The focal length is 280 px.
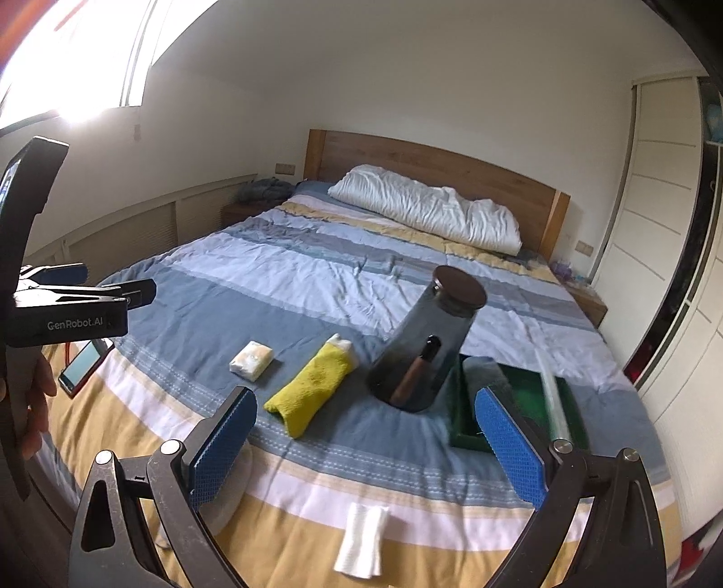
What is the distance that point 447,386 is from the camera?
0.529 m

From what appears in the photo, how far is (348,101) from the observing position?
60.28 inches

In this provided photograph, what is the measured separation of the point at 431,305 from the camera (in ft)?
1.281

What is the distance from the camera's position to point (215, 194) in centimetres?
160.4

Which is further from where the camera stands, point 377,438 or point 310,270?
point 310,270

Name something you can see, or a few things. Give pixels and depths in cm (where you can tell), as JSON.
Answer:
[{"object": "grey cloth", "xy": [490, 373], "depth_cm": 48.8}, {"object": "brown lid", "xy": [460, 287], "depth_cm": 38.0}, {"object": "small tissue pack", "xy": [251, 360], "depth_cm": 46.3}, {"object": "white folded cloth", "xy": [363, 539], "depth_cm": 25.4}, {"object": "green tray", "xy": [529, 398], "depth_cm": 52.3}, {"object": "phone", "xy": [83, 362]}]

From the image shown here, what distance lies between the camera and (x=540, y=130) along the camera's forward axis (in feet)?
4.329

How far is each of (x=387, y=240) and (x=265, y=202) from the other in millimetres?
1034

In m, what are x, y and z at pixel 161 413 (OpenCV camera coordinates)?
(-0.329, 0.169, 0.347)

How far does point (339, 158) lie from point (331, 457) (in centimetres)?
185.1

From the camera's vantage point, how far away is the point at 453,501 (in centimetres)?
32.0

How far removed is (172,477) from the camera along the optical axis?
0.052m

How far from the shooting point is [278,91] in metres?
1.558

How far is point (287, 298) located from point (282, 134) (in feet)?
5.605

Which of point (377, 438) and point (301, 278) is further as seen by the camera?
point (301, 278)

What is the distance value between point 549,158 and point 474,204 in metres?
0.775

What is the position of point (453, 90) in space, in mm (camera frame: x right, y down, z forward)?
(591, -1438, 1352)
